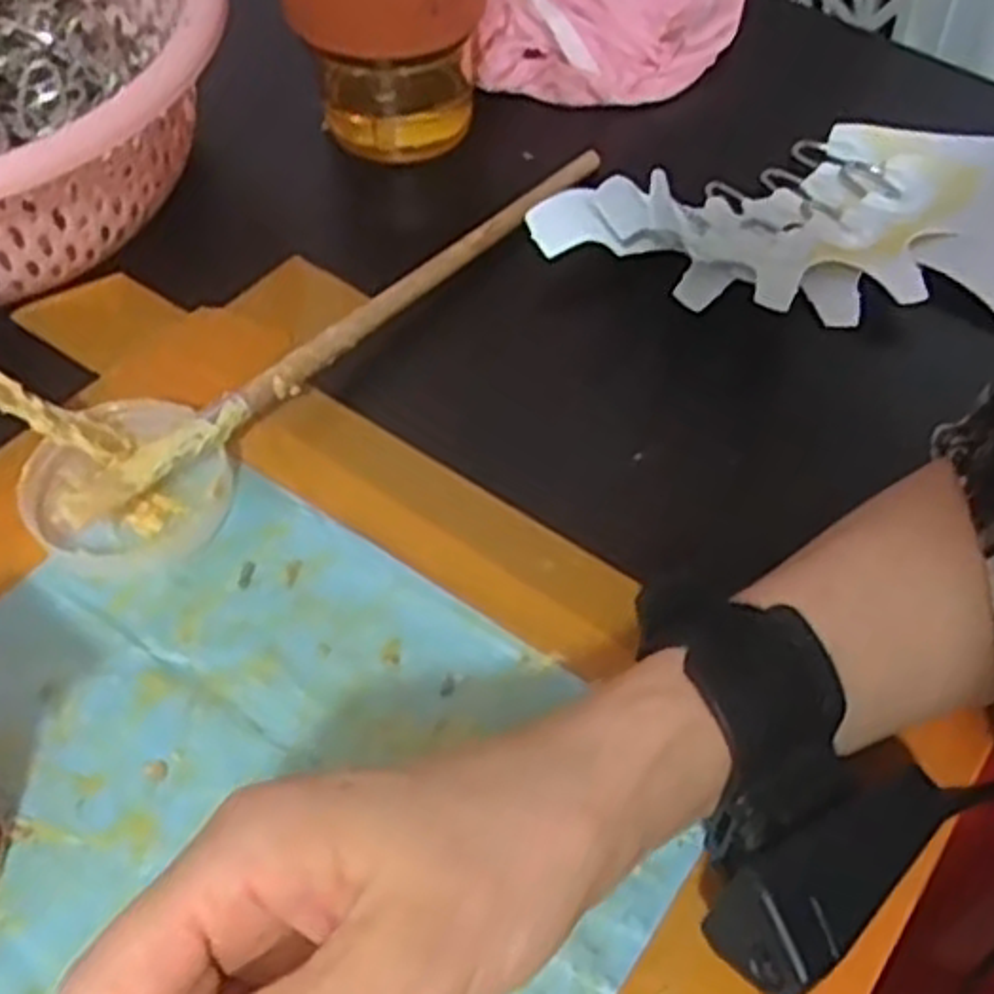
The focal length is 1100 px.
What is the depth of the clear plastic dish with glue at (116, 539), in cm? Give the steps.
Opposite edges: (16, 487), (233, 486)
Actual span: about 7.5 cm
Apparent span = sqrt((233 - 16)^2 + (487 - 486)^2) = 217 px
Depth = focal length * actual span / apparent span = 1100 * 7.5 / 217 = 38.0 cm
